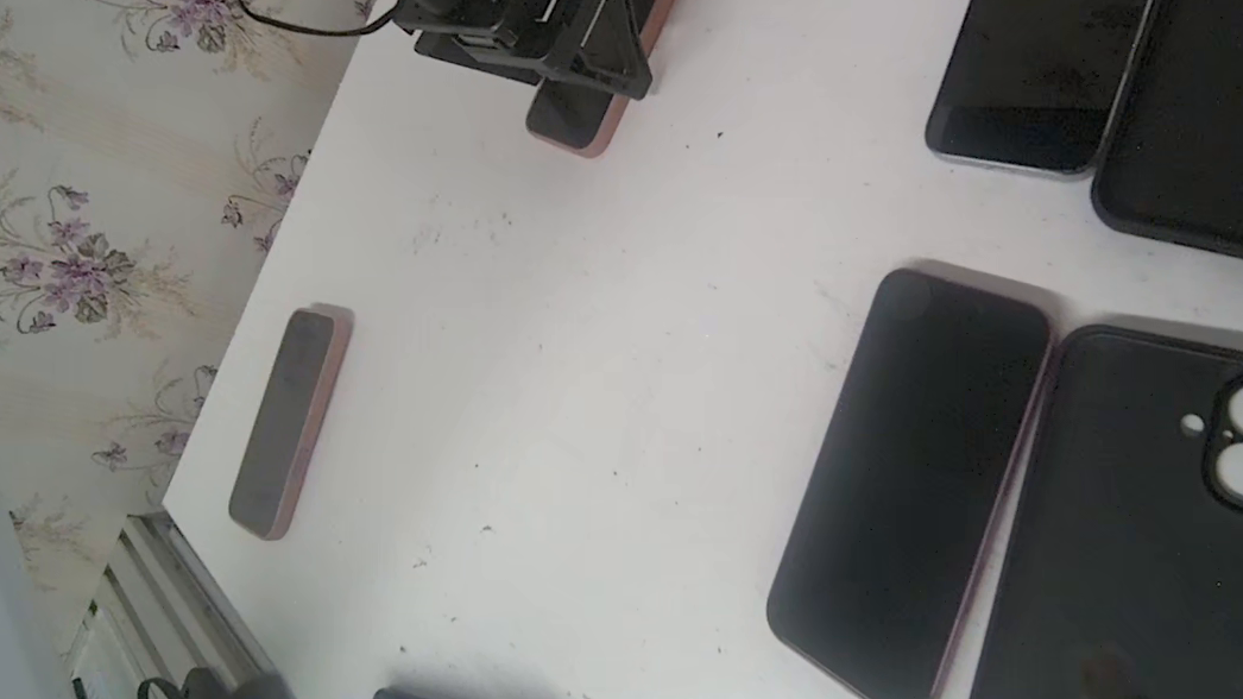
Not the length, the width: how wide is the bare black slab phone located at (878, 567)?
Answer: 67 millimetres
